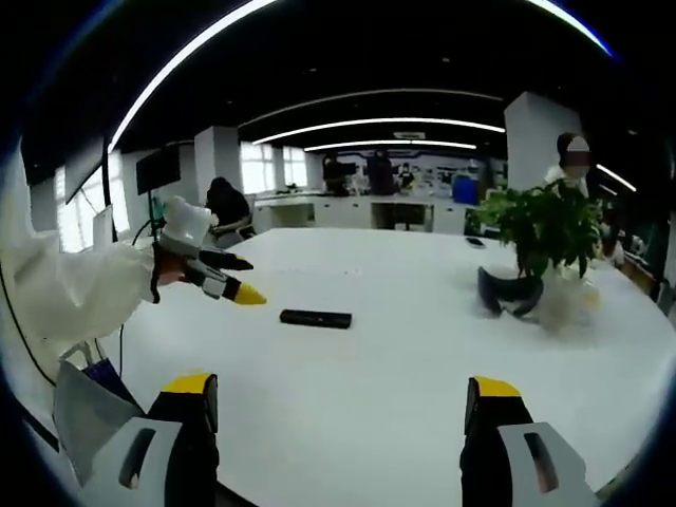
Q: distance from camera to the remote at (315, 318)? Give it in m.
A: About 0.430 metres.
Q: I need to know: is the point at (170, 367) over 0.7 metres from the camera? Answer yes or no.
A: No.
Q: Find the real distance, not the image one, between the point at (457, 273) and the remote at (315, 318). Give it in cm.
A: About 44.6 centimetres.
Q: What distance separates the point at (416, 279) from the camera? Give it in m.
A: About 0.584 metres.
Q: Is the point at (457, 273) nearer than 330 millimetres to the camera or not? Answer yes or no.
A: No.
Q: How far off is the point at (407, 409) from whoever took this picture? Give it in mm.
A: About 242 millimetres.
